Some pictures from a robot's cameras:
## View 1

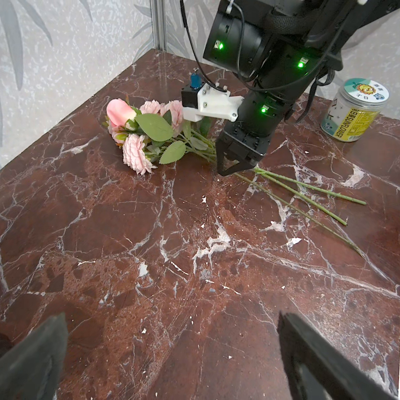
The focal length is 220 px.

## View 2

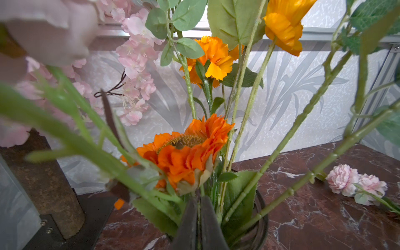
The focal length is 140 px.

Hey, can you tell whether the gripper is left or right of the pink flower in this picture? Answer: left
